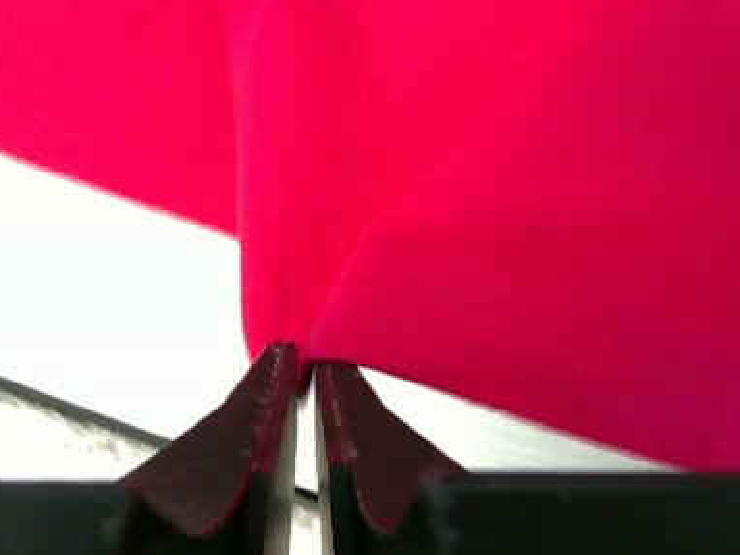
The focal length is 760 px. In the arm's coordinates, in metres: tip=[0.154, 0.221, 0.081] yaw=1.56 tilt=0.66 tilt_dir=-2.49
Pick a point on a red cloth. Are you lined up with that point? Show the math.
Red cloth: pixel (538, 83)
Where the gripper would land if lowered vertically: (417, 248)
Gap right in the image ≈ 0.029 m
Gap up in the image ≈ 0.045 m
Image right, in the arm's axes = (cos(yaw), sin(yaw)) = (cos(1.56), sin(1.56)) = (0.011, 1.000)
Image up, in the arm's axes = (-sin(yaw), cos(yaw)) = (-1.000, 0.011)
Move = gap right · image right + gap up · image up = 0.029 · (0.011, 1.000) + 0.045 · (-1.000, 0.011) = (-0.045, 0.029) m
Goal = tip + move = (0.154, 0.221) + (-0.045, 0.029) = (0.109, 0.250) m
Length of the move = √((-0.045)² + 0.029²) = 0.054 m
Lined up (within 0.02 m)? 0.054 ≥ 0.02, so no
